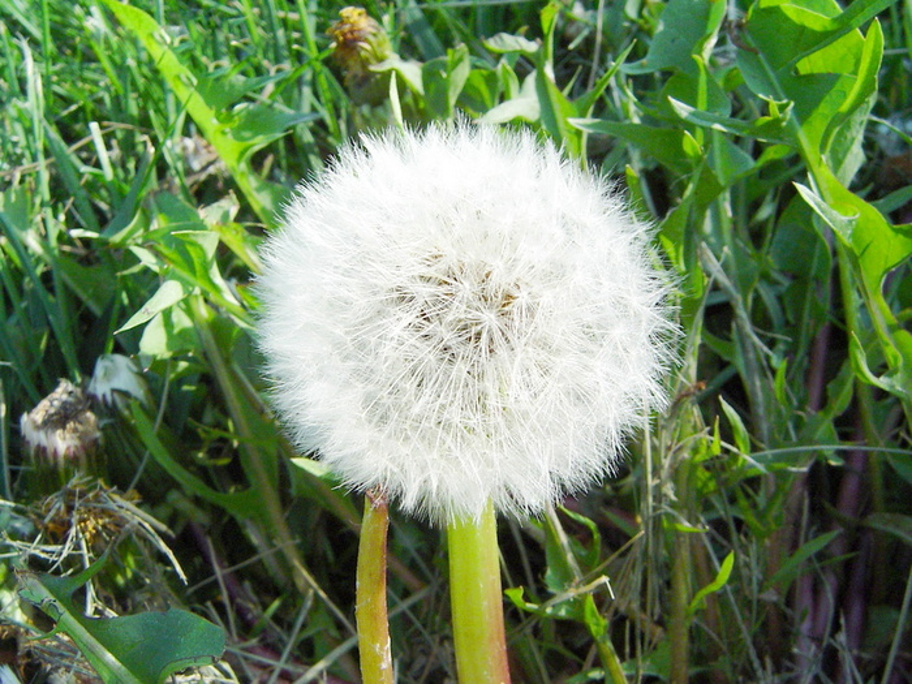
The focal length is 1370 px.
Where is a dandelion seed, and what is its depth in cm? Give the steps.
Location: (461, 322)
Edge pixels: (270, 240), (661, 404)
Span in pixels = sqrt((661 - 270)**2 + (404 - 240)**2) = 424 px
Actual span ~ 4.8 cm
Distance = focal length * actual span / span in pixels = 1370 * 4.8 / 424 = 15.5 cm
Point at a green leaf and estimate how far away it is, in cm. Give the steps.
Location: (646, 141)
Edge pixels: (571, 119), (691, 160)
Span in pixels = sqrt((691 - 571)**2 + (160 - 119)**2) = 127 px
Actual span ~ 1.6 cm
Distance = focal length * actual span / span in pixels = 1370 * 1.6 / 127 = 17.3 cm
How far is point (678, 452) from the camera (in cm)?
17.6
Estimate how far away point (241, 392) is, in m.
0.19
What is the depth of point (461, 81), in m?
0.19
